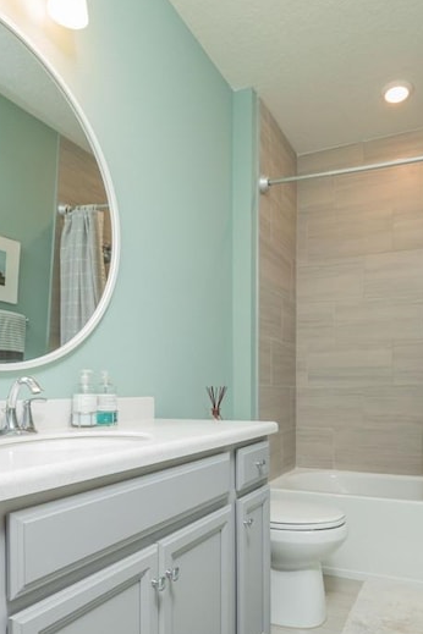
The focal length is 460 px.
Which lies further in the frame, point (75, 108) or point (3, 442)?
point (75, 108)

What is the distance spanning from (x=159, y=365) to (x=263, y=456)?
59 centimetres

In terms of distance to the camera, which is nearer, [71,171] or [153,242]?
[71,171]

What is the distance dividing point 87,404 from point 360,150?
2529mm

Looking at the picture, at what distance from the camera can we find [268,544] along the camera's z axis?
1405mm

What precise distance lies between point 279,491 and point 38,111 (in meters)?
1.89

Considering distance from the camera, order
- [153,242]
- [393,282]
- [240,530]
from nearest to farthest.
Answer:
[240,530], [153,242], [393,282]

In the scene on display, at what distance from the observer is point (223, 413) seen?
231 centimetres

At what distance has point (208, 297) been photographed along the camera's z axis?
2.22 metres

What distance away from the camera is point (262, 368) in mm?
2519

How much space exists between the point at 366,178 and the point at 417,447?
5.66ft

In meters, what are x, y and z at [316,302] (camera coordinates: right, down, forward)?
(0.71, -0.07, 3.08)

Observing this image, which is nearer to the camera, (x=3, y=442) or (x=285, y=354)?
(x=3, y=442)

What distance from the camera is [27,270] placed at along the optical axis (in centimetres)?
135

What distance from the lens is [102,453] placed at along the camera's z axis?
31.2 inches

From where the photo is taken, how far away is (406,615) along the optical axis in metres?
1.65

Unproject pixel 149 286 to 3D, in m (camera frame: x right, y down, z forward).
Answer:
(-0.22, -0.09, 1.82)

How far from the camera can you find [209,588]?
41.8 inches

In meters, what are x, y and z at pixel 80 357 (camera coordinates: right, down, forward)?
(-0.39, 0.14, 1.47)

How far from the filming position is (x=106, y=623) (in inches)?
29.4

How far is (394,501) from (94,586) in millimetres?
1747

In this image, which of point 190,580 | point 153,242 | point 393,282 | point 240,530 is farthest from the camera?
point 393,282

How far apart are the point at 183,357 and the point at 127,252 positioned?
498mm
